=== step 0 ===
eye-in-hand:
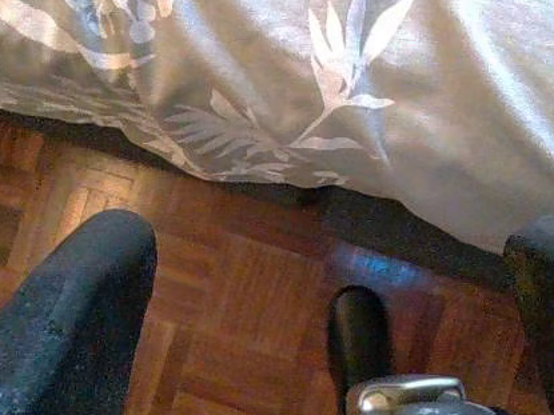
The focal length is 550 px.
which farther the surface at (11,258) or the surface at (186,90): the surface at (11,258)
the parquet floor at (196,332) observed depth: 67.9 centimeters
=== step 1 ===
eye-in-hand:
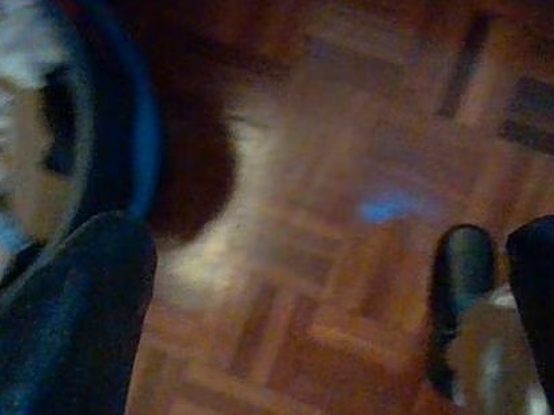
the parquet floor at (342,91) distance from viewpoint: 64.7 centimeters
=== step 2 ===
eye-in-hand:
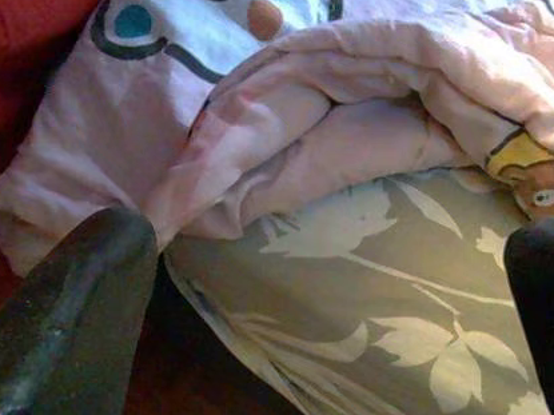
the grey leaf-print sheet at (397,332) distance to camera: 32.3 centimeters
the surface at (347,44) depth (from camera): 28.0 centimeters
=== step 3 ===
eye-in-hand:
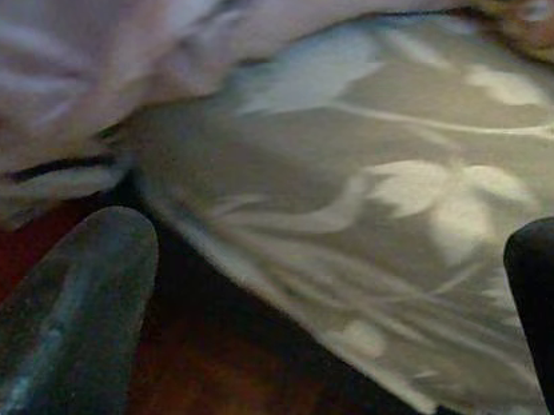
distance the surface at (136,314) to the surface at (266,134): 24.2 centimeters
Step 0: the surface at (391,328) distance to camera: 65.5 centimeters
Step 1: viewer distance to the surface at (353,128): 64.7 centimeters
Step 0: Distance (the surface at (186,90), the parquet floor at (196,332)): 48.2 centimeters
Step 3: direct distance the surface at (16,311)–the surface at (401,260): 29.0 centimeters
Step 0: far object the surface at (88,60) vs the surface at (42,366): the surface at (88,60)
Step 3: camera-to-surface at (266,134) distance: 32.5 centimeters
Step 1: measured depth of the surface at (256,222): 66.8 centimeters
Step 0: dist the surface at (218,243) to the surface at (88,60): 43.9 centimeters
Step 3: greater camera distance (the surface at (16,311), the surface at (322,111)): the surface at (322,111)
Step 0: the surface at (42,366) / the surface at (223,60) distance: 19.1 centimeters
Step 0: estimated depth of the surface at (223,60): 23.4 centimeters
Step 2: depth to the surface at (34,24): 32.5 centimeters
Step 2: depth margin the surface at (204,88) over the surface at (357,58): 4.7 centimeters
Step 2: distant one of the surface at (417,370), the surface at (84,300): the surface at (417,370)
